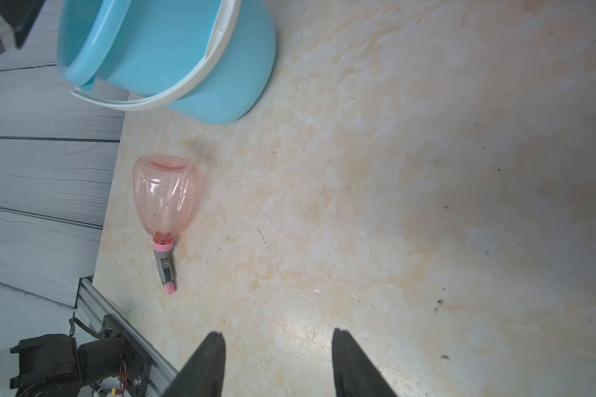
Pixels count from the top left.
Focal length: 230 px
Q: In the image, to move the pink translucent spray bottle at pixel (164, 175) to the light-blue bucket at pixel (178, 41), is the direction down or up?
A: up
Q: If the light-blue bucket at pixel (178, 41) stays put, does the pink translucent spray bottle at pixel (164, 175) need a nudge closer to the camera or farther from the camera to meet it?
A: closer
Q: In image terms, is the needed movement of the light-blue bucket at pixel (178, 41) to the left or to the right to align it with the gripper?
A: right
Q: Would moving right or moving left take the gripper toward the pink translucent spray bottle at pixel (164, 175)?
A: left
